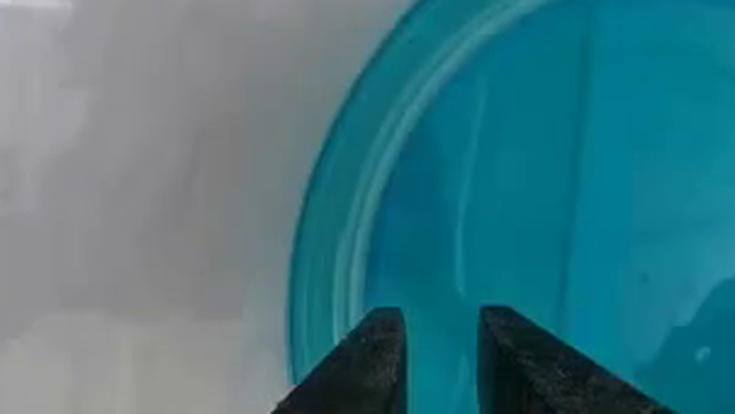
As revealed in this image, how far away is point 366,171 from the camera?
0.15 m

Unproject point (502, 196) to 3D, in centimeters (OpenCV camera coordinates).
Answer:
(2.6, -0.2, 15.6)

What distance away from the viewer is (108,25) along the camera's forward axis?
0.14m

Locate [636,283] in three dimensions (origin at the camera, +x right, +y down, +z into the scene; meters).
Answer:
(0.057, 0.016, 0.167)

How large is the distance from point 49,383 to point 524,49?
0.11 meters

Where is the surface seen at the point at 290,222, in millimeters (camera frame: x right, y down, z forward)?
(-15, 3, 152)

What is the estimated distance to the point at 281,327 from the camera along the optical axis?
15.5 cm

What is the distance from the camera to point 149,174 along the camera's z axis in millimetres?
143

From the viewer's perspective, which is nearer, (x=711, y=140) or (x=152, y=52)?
(x=152, y=52)

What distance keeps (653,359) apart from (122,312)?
0.11 metres

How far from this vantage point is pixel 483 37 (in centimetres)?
14.9

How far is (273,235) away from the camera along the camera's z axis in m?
0.15

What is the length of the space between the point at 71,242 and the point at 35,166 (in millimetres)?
15

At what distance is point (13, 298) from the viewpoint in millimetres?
140

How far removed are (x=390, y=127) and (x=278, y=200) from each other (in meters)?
0.03

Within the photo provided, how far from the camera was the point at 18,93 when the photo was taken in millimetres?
134

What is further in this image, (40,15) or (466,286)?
(466,286)

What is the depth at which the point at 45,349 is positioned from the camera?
143 millimetres

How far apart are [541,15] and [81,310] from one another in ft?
0.34

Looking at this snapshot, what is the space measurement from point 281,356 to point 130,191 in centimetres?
4.4
